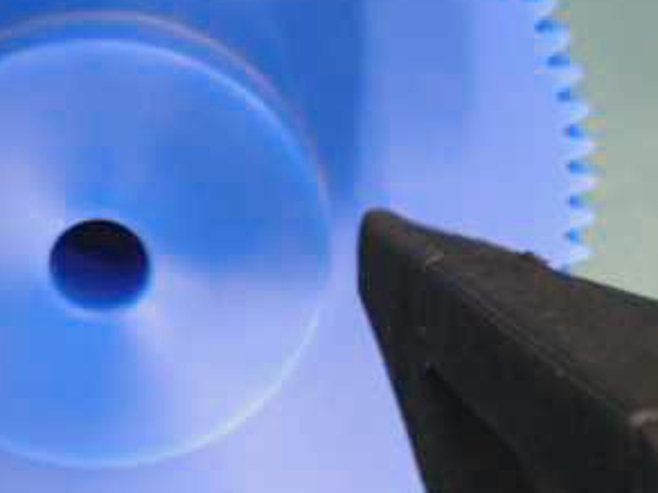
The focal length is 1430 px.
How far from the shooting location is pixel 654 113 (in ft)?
0.667

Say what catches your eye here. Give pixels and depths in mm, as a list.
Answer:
- large gear [98,169]: 172 mm

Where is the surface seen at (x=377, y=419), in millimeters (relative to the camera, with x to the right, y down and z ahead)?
(6, 24, 199)

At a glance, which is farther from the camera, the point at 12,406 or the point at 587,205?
the point at 587,205

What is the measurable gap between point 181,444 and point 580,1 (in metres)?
0.079

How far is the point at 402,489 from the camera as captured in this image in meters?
0.204

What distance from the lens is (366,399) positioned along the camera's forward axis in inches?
7.76

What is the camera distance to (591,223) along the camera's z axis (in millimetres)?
209

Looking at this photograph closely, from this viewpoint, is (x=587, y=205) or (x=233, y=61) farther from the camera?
(x=587, y=205)

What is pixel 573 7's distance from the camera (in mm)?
196

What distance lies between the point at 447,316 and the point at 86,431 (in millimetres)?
66

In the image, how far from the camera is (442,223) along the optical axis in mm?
191

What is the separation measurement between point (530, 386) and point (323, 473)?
0.090 m

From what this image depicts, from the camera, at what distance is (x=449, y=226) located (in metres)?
0.191

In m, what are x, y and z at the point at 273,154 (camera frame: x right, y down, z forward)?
(-0.007, -0.011, 0.175)

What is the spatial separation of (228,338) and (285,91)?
3.2cm

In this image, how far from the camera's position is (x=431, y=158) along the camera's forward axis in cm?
18.7
